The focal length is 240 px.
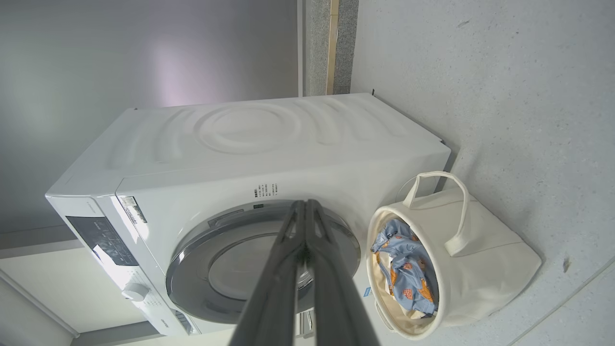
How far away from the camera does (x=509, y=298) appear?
40.4 centimetres

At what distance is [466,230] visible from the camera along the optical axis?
0.37 meters

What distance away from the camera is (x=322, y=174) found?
19.24 inches

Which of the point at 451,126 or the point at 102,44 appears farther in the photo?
the point at 102,44

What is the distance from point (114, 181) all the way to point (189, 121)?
239mm

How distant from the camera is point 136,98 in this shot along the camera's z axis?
1117 mm

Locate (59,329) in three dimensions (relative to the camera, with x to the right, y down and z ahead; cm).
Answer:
(-162.5, 104.4, 148.0)

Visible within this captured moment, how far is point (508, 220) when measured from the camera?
0.45m

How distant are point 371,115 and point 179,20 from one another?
37.41 inches

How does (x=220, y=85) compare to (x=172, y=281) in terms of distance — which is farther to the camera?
(x=220, y=85)

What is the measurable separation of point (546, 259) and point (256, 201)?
53.3 centimetres

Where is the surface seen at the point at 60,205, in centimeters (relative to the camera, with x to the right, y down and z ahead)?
(-42.5, 5.7, 40.0)

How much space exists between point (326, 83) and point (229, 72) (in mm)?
501

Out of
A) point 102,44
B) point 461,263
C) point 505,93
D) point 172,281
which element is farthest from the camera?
point 102,44

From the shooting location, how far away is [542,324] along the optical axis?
0.39 metres

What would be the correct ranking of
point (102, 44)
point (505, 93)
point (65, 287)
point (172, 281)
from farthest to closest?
point (65, 287), point (102, 44), point (172, 281), point (505, 93)

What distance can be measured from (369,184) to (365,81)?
0.56 meters

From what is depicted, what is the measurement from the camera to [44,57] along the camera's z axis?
941mm

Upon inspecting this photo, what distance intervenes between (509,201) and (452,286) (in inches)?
8.79

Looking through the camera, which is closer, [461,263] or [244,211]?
[461,263]

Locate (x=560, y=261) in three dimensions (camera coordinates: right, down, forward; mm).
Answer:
(421, 145, 364)

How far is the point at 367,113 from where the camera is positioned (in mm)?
711

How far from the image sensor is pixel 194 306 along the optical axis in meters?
0.62
